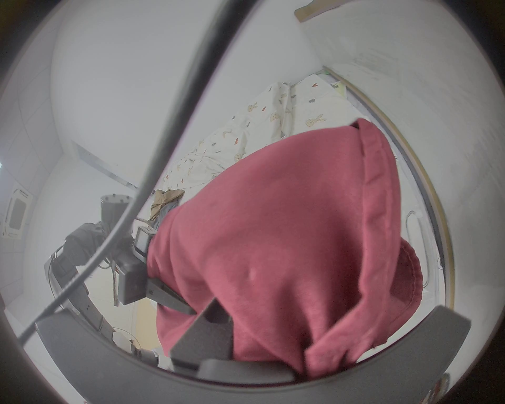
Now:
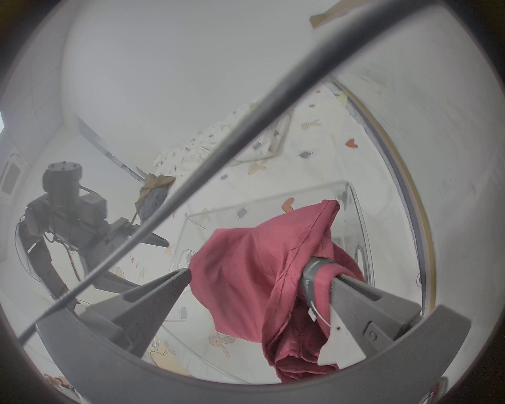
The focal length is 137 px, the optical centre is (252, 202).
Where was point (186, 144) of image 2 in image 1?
[189, 155]
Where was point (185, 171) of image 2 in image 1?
[193, 182]
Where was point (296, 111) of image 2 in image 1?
[297, 108]
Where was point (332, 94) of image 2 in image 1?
[330, 86]
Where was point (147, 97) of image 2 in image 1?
[144, 114]
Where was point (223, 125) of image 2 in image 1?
[225, 132]
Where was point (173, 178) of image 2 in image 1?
[182, 191]
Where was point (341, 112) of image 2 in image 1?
[342, 104]
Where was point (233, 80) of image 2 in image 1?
[227, 85]
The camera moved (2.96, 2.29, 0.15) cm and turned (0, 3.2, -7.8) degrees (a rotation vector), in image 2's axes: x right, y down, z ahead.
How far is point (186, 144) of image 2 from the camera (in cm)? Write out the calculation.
Match in image 1: (189, 155)
Lens distortion: too large to triangulate
Depth by eye ~ 117.6 cm
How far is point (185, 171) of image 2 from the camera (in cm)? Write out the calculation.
Match in image 1: (193, 182)
Lens distortion: small
Without the rotation = (193, 182) rotated by (0, -3.2, 7.8) degrees = (187, 173)
Parallax in x = 187 - 185 = 2 px, too small to triangulate
Depth by eye ~ 92.0 cm
